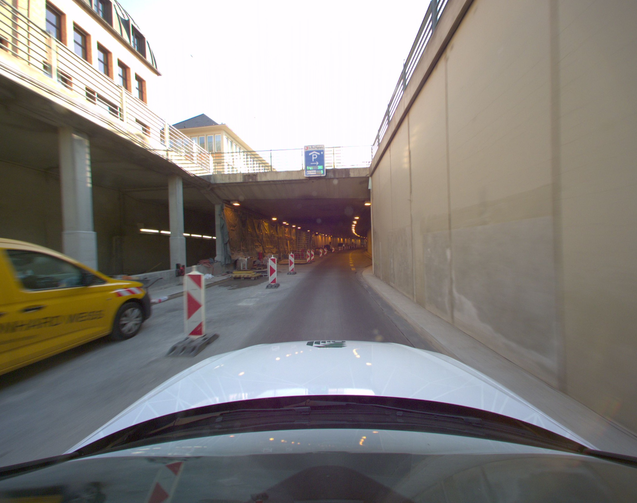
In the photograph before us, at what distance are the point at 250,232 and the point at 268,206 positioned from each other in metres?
3.36

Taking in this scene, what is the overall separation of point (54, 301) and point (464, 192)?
5.98 m

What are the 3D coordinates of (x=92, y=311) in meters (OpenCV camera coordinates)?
(-3.46, 0.91, 3.57)

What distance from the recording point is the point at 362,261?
23.0 metres

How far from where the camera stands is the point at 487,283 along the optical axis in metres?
3.33

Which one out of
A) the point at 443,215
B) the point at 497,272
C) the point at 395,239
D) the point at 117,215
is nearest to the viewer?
the point at 497,272

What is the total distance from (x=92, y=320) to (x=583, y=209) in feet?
19.8

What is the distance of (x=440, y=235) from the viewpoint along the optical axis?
466 cm

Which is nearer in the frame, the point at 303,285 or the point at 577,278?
the point at 577,278

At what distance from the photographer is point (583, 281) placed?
2.07 meters

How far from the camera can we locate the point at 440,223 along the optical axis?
4.65 m

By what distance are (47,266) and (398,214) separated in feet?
24.3

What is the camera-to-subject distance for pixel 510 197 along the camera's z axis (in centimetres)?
284

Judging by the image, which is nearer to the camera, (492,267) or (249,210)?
(492,267)

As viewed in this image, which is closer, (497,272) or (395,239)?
(497,272)

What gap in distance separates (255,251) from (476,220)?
18477 mm

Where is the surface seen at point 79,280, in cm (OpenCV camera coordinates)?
(-360, 45, 353)

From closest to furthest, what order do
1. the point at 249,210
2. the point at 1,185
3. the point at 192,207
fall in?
the point at 1,185, the point at 192,207, the point at 249,210

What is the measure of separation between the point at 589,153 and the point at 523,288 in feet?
4.68

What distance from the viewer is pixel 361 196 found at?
1429 centimetres

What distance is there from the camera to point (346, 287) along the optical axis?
9415 millimetres

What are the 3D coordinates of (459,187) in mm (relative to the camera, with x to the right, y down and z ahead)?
(2256, -1021, 3933)

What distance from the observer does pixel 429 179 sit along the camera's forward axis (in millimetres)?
5031
